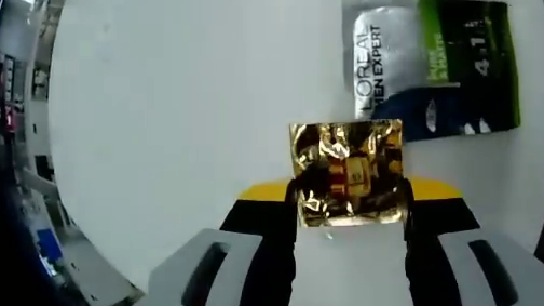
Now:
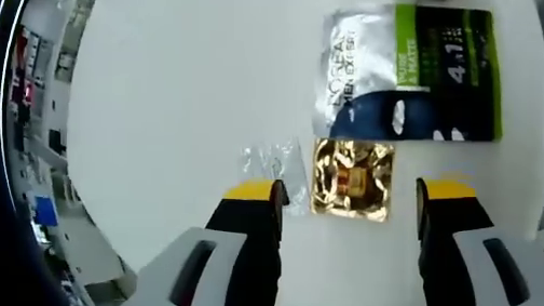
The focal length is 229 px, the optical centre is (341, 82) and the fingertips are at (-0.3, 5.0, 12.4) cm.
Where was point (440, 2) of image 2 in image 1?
out of view
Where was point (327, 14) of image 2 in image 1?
[346, 5]
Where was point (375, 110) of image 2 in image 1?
[407, 110]
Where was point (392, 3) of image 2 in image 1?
out of view
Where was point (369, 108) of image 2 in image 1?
[401, 108]
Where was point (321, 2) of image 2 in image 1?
out of view
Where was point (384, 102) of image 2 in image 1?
[416, 100]
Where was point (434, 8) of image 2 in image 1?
out of view
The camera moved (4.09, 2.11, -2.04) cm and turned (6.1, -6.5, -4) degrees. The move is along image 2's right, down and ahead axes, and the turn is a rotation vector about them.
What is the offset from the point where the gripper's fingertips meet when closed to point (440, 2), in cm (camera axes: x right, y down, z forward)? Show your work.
In image 1: out of view, so can't triangulate
Estimated depth ≈ 19.1 cm
Right of the camera ≈ 9.3 cm
Down from the camera ≈ -7.4 cm
From the fingertips = (right, down, depth) - fingertips = (9.3, -7.4, 19.1) - (-0.3, 5.0, 12.4) = (9.6, -12.4, 6.7) cm
Between the fingers? no
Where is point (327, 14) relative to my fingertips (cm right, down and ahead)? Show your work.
In image 1: (346, 5)
Lens distortion: small
With the camera's turn undone = (346, 5) rotated by (-6.1, 6.5, 4) degrees = (376, 32)
Parallax in x = 376 - 327 = 49 px
Pixels from centre = 376 - 341 = 35 px
Depth = (focal length × move right - pixels from centre × move ahead) / parallax = (229 × 4.09 - 35 × (-2.04)) / 49 = (936.61 - (-71.4)) / 49 = 1008.01 / 49 = 20.6 cm
Right of the camera ≈ -1.3 cm
Down from the camera ≈ -6.3 cm
From the fingertips = (right, down, depth) - fingertips = (-1.3, -6.3, 20.6) - (-0.3, 5.0, 12.4) = (-1.0, -11.3, 8.2) cm
Between the fingers? no
